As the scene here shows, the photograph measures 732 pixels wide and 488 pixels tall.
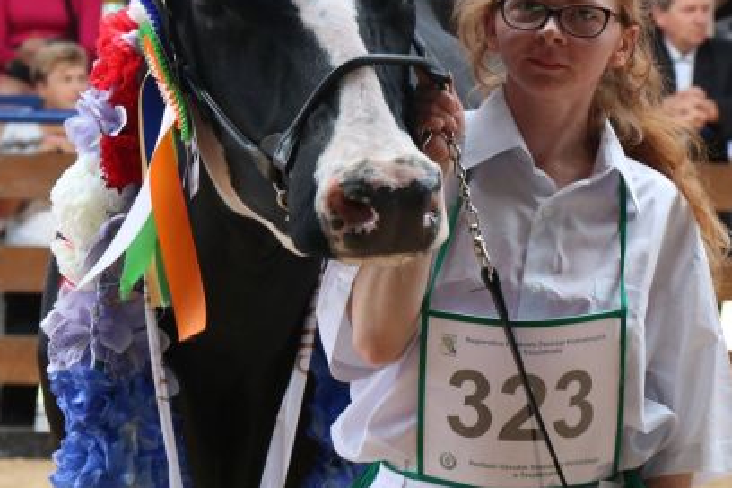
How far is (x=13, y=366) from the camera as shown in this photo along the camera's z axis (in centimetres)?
1394

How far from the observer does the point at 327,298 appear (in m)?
4.45

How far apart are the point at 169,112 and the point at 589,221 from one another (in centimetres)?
106

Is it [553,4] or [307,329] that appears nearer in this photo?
[553,4]

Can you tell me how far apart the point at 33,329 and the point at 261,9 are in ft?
31.6

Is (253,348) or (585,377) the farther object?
(253,348)

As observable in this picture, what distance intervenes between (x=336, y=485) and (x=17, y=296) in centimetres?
893

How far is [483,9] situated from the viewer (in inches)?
171

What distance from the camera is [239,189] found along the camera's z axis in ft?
16.2

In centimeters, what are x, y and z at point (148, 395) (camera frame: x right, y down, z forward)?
(-36, 25, 562)

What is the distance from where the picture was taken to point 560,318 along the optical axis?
4.14 meters

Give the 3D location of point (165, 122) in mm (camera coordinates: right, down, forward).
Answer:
(-306, -185, 5223)

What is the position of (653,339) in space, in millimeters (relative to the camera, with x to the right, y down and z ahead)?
(362, 121, 4305)

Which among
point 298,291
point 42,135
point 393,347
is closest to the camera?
point 393,347

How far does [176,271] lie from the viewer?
528 cm

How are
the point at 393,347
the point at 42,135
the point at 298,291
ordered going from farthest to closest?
1. the point at 42,135
2. the point at 298,291
3. the point at 393,347

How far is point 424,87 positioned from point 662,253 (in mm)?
381

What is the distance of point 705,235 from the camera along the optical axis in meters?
4.53

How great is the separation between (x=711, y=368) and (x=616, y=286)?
0.19 meters

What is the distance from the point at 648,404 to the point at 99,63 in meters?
1.81

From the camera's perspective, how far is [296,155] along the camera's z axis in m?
4.43

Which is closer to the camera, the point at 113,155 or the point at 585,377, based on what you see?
the point at 585,377

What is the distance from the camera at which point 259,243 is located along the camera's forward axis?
17.1 feet
